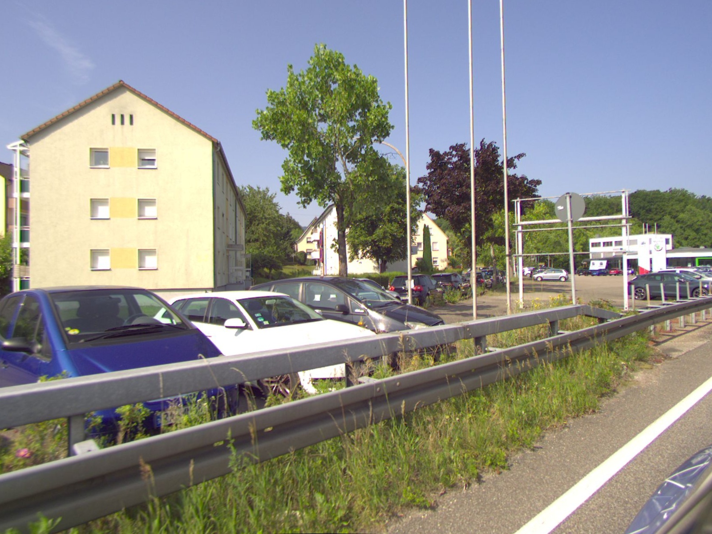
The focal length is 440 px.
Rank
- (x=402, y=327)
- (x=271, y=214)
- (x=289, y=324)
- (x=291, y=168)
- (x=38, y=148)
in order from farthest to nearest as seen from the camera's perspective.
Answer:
(x=271, y=214) > (x=38, y=148) > (x=291, y=168) > (x=402, y=327) > (x=289, y=324)

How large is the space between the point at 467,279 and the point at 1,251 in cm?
3236

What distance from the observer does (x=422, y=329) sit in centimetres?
734

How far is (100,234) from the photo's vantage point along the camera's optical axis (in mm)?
22248

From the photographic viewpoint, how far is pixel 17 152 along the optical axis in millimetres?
22620

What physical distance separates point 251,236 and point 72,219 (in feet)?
131

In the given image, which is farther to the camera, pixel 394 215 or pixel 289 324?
pixel 394 215

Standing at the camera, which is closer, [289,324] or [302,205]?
[289,324]

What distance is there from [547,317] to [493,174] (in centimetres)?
2246

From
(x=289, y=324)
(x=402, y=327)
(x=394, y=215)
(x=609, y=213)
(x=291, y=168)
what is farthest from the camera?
(x=394, y=215)

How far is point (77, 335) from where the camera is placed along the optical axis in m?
4.69

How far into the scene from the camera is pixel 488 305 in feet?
61.2

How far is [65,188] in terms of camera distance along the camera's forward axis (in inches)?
864

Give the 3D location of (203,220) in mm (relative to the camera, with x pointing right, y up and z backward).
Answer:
(-8233, 2405, -23278)

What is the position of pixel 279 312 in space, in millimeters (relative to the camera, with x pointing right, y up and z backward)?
(-1317, -754, -7547)

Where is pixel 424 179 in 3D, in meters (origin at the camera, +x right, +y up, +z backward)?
(4.30, 5.35, -28.29)

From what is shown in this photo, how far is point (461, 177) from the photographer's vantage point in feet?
89.7

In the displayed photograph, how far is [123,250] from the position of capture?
73.7 ft

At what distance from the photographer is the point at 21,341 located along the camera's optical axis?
3.89 meters

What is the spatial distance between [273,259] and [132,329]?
57284 mm

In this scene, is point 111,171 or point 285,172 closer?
point 285,172

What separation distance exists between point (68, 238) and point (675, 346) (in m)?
24.9

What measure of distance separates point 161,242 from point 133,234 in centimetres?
151
